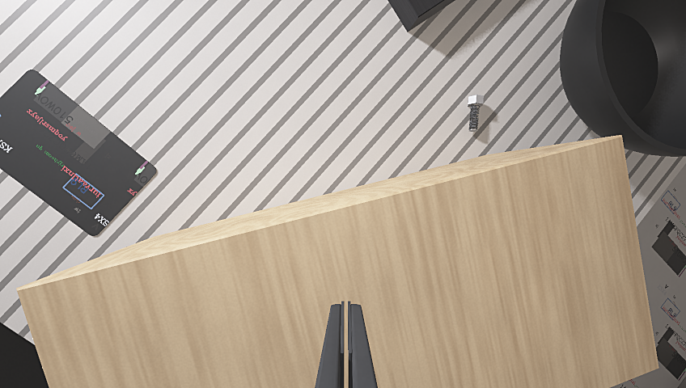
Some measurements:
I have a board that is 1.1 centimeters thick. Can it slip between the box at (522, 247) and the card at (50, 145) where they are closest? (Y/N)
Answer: Y
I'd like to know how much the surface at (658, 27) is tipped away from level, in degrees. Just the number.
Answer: 38
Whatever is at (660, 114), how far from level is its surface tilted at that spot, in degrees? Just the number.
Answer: 43
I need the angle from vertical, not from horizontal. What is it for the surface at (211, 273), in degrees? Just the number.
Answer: 90
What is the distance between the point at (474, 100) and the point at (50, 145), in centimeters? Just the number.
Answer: 26.0
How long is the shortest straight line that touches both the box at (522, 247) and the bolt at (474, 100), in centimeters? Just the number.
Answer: 1.8
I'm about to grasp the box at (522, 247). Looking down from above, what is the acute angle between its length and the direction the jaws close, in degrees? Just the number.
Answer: 13
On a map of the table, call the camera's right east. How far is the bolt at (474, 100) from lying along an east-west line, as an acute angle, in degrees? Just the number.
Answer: 86
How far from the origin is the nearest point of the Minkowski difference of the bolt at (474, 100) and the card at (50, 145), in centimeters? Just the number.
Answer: 20.4
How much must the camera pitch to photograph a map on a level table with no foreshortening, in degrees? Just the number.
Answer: 9
